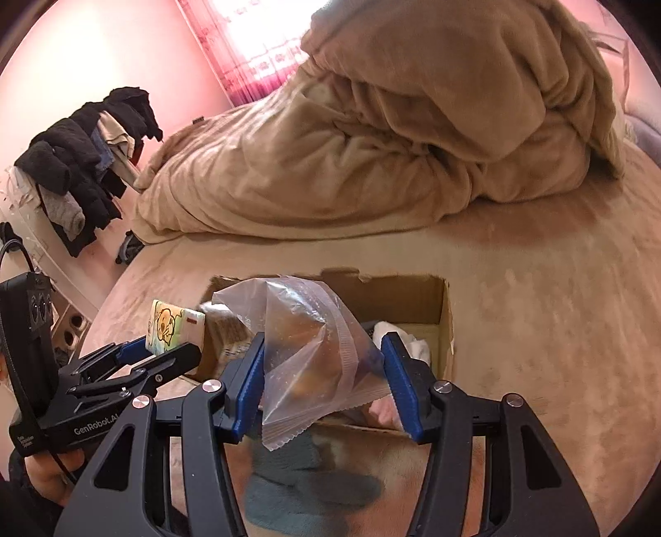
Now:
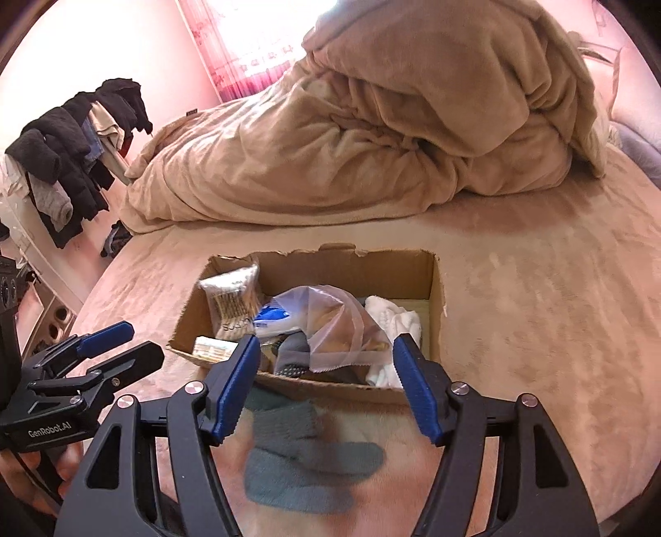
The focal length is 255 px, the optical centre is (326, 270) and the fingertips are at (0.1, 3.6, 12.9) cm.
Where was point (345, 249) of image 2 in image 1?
[348, 273]
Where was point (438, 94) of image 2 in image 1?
[447, 95]
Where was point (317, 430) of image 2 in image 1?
[316, 463]
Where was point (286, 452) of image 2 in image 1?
[284, 481]
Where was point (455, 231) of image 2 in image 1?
[469, 245]
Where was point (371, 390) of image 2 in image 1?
[374, 429]
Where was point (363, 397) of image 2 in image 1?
[365, 434]
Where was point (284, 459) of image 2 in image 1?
[282, 487]
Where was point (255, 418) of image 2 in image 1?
[255, 447]
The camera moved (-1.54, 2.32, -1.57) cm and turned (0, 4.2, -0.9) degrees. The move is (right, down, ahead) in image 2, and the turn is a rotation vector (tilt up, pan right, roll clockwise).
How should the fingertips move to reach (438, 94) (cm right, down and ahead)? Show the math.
In image 1: (447, 95)
Lens distortion: large, but it mostly cancels out here
Corrected for the turn = (447, 95) rotated by (0, -4.2, 0.9) degrees = (427, 102)
Parallax in x = 427 − 438 = -11 px
Pixels from centre = 427 − 326 = 101 px
Depth = (focal length × move right − pixels from centre × move ahead) ÷ parallax = (255 × (-1.54) − 101 × (-1.57)) ÷ (-11) = (-392.7 − (-158.57)) ÷ (-11) = -234.13 ÷ (-11) = 21.3 cm
Right of the camera ≈ 12.5 cm
Down from the camera ≈ -19.6 cm
Offset = (right, down, depth) − fingertips = (12.5, -19.6, 21.3) − (0.1, 3.6, 12.9) = (12.4, -23.2, 8.4) cm
Between the fingers? no
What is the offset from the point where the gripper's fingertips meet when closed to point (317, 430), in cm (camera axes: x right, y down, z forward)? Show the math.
In image 1: (316, 463)
Lens distortion: too large to triangulate
Depth ≈ 16.7 cm
Right of the camera ≈ -0.7 cm
Down from the camera ≈ 12.2 cm
Offset = (right, down, depth) − fingertips = (-0.7, 12.2, 16.7) − (0.1, 3.6, 12.9) = (-0.8, 8.6, 3.8) cm
Between the fingers? no
